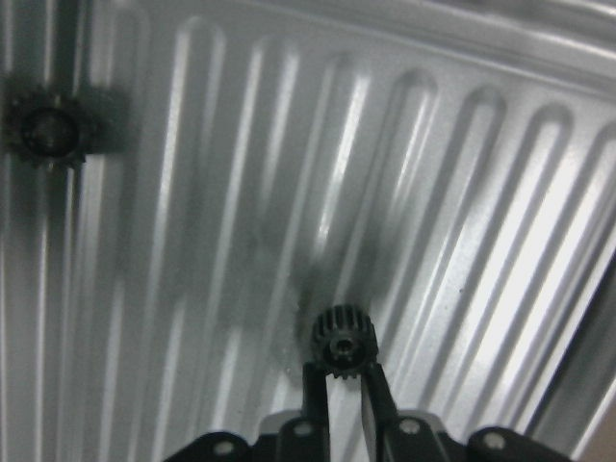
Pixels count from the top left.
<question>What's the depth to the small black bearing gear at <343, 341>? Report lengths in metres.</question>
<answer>It's 0.147 m away.</answer>
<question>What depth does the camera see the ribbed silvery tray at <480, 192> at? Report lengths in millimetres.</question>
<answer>136 mm from the camera.</answer>
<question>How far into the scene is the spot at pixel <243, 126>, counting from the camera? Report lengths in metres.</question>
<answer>Depth: 0.131 m.</answer>
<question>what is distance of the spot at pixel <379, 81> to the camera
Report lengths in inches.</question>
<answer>Looks like 5.0 in.</answer>
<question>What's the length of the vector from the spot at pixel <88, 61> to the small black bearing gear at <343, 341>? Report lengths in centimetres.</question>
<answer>Close to 11.3 cm.</answer>
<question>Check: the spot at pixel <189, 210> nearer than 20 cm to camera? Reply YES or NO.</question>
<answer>YES</answer>
